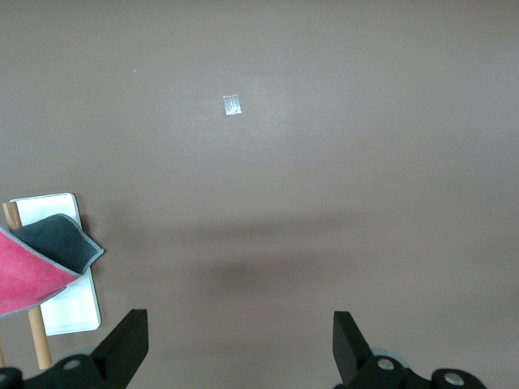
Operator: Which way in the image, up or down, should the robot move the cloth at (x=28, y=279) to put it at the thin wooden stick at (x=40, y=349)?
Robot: down
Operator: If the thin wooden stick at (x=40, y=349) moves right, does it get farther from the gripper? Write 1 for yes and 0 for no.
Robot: 0
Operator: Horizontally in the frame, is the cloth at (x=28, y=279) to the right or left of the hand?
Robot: left
